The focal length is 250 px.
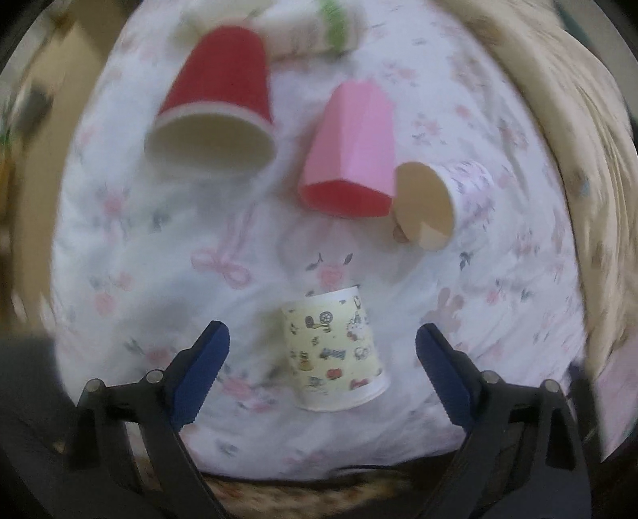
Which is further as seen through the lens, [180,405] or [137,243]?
[137,243]

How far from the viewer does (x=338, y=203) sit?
0.543 ft

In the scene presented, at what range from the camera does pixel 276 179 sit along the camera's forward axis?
0.608 feet

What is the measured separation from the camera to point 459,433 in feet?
0.689

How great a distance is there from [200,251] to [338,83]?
200 mm

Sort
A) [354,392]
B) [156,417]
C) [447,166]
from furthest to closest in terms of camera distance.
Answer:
[447,166], [354,392], [156,417]

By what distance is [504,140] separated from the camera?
234mm

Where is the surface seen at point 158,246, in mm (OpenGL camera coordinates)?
(-126, 10, -165)

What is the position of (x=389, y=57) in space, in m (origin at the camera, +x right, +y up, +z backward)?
(0.081, 0.234, -0.208)

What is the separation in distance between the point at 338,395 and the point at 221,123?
16.6cm

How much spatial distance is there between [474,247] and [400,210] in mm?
105

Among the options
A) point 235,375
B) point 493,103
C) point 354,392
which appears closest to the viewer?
point 354,392

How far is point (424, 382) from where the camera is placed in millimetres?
201

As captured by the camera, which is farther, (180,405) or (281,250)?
(281,250)

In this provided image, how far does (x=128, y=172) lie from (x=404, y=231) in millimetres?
246

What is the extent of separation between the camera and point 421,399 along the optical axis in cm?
20.0

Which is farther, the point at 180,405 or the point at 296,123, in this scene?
the point at 296,123

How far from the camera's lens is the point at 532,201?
0.772ft

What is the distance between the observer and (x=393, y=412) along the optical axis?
0.189m

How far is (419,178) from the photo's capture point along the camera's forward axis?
6.22 inches

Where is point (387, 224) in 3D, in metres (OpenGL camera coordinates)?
(0.059, 0.030, -0.206)

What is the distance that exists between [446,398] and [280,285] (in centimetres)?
14.2

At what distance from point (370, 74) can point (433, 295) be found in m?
0.233
